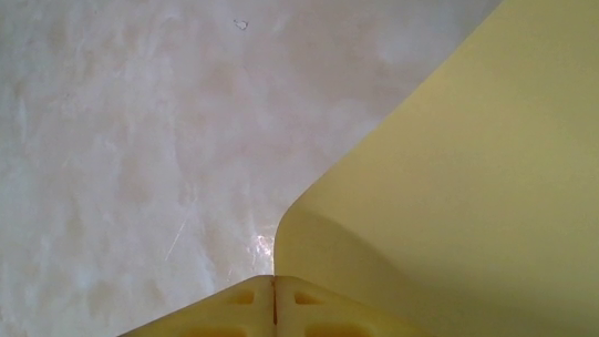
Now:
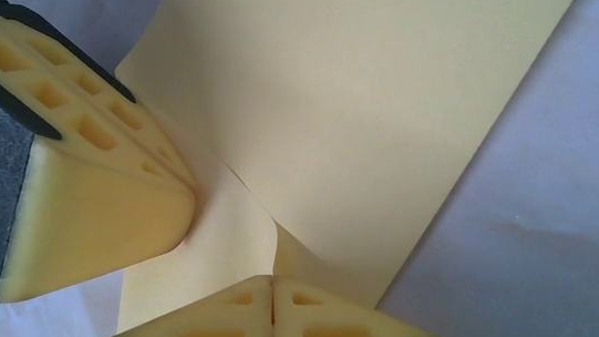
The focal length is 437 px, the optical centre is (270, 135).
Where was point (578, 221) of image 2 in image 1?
out of view
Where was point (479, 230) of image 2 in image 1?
out of view
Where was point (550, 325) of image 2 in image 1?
out of view
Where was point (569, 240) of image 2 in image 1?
out of view
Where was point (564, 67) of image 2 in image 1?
out of view
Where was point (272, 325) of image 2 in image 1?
on the gripper
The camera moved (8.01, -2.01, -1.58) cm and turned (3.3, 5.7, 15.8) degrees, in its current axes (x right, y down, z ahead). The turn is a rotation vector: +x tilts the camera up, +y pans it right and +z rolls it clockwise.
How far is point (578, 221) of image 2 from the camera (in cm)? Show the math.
In image 1: out of view, so can't triangulate
Depth ≈ 7.1 cm
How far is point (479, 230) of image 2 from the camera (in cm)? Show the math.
In image 1: out of view, so can't triangulate
Depth ≈ 7.9 cm
